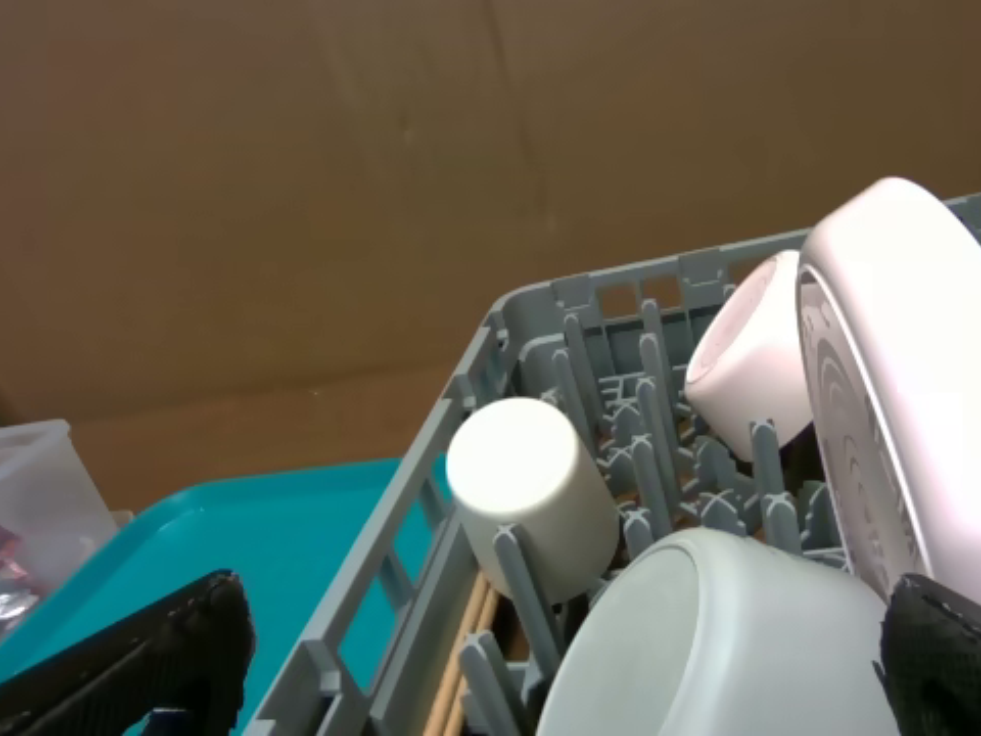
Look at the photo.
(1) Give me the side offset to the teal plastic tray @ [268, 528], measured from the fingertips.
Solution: I'd say 21.6 cm left.
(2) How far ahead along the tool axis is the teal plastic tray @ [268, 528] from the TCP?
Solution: Around 31.2 cm to go.
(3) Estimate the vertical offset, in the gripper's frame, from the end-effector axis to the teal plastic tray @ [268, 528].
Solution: Go 23.5 cm down.
